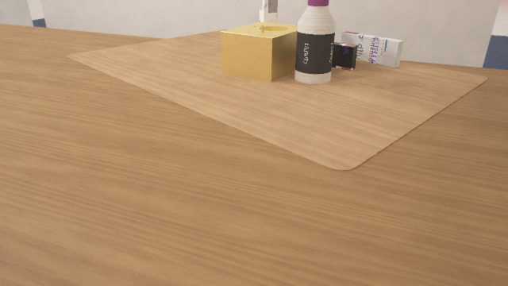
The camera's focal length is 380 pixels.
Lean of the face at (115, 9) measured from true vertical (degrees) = 0
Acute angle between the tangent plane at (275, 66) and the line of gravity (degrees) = 0
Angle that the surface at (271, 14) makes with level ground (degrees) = 90
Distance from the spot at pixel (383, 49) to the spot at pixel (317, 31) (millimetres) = 182
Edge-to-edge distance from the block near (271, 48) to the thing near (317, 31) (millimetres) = 15
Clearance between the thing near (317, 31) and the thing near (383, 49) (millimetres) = 126
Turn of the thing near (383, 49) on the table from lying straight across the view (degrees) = 48
